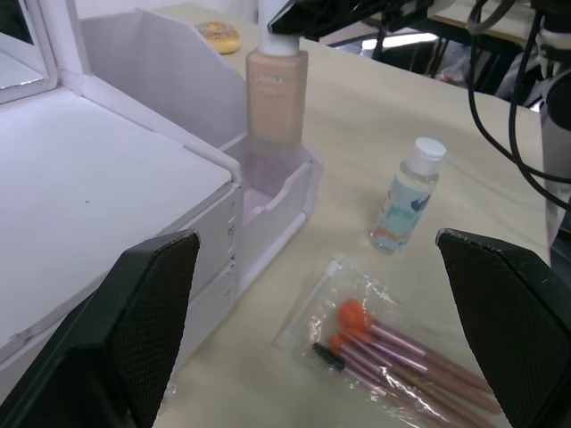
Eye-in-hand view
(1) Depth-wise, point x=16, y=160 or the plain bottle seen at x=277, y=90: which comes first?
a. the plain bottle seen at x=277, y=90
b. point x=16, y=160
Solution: b
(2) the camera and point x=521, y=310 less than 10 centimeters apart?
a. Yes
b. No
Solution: a
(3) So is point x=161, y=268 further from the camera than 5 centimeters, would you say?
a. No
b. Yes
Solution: b
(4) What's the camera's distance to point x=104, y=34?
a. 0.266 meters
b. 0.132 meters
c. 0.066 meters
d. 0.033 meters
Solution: a
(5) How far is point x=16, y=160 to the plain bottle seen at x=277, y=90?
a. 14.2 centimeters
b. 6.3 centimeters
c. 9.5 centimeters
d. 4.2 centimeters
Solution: a
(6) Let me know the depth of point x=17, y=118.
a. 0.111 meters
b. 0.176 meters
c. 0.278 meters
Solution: b
